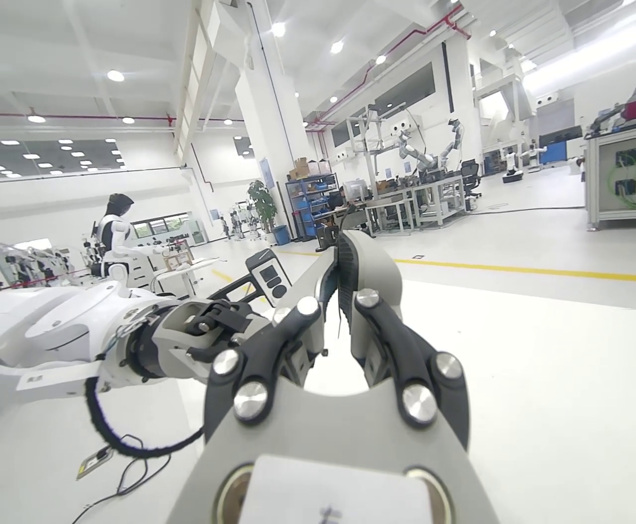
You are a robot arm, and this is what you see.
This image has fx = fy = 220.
true distance the spot at x=594, y=34 to the spot at x=79, y=449	919 centimetres.
camera depth of the spot at x=164, y=207	644 centimetres.
the spot at x=387, y=163 camera range	536 centimetres.
the spot at x=486, y=204 depth value	449 centimetres.
